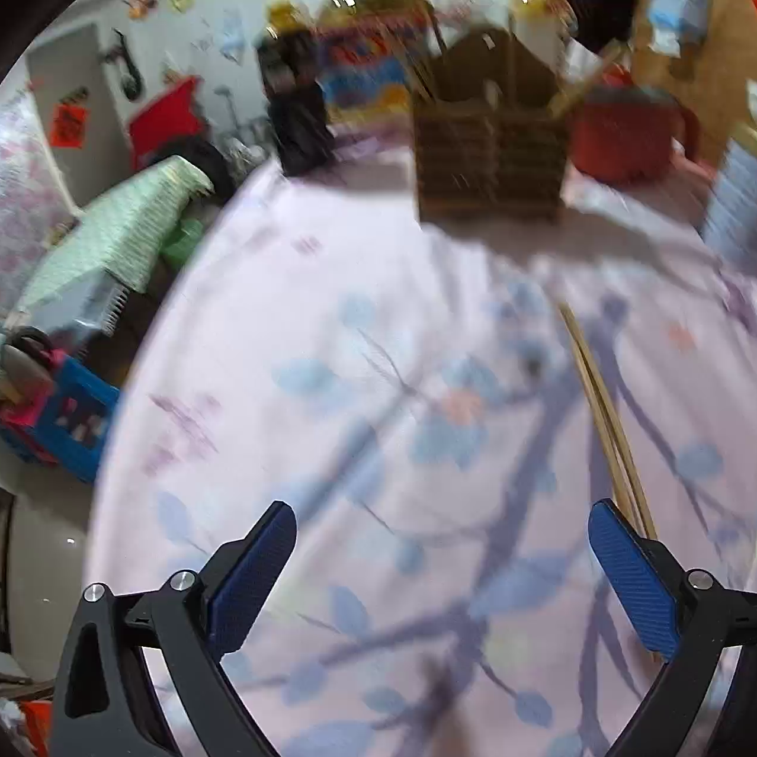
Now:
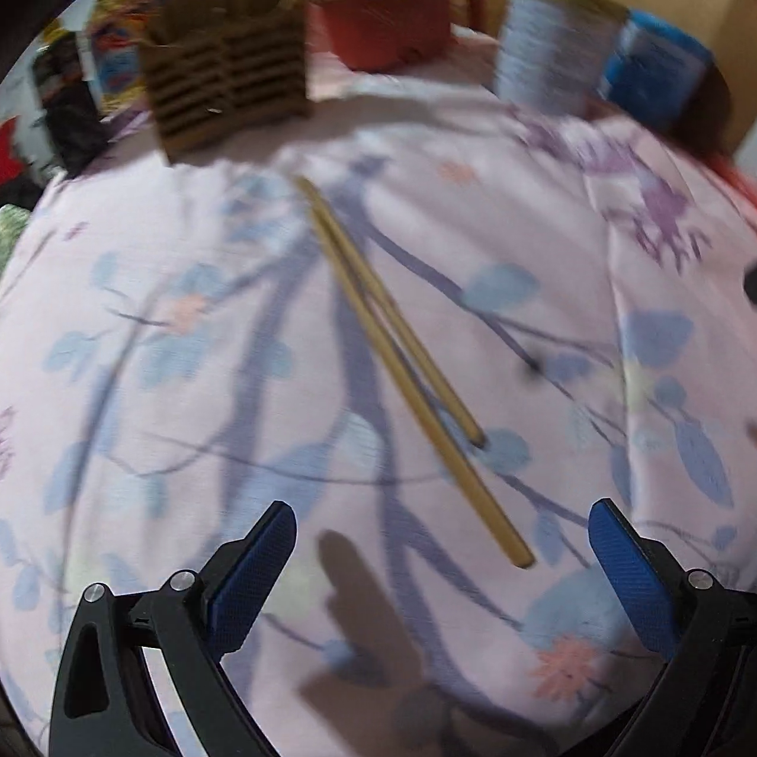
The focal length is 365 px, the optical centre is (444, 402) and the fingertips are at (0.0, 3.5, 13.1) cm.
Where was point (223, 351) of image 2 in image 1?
[497, 457]
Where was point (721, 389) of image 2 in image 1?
out of view
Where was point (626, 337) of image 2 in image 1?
out of view
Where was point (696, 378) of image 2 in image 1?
out of view
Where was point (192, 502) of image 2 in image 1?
[447, 572]
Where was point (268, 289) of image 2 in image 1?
[539, 413]
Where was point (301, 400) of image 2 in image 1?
[557, 517]
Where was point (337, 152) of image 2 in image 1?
[587, 281]
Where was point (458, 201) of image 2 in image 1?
[679, 368]
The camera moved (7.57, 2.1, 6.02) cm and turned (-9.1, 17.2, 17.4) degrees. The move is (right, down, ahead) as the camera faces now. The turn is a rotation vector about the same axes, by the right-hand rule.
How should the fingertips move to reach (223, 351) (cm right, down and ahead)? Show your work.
In image 1: (497, 457)
Lens distortion: too large to triangulate
Depth by eye ≈ 14.8 cm
Right of the camera ≈ -10.4 cm
Down from the camera ≈ -2.4 cm
From the fingertips = (right, down, depth) − fingertips = (-10.4, -2.4, 14.8) − (0.0, 3.5, 13.1) = (-10.4, -5.9, 1.7) cm
Would the fingertips close on that exact spot? no
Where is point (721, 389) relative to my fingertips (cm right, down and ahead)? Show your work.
In image 1: out of view, so can't triangulate
Depth by eye ≈ 17.9 cm
Right of the camera ≈ 17.2 cm
Down from the camera ≈ -0.8 cm
From the fingertips = (right, down, depth) − fingertips = (17.2, -0.8, 17.9) − (0.0, 3.5, 13.1) = (17.2, -4.3, 4.8) cm
Would the fingertips close on that exact spot? no
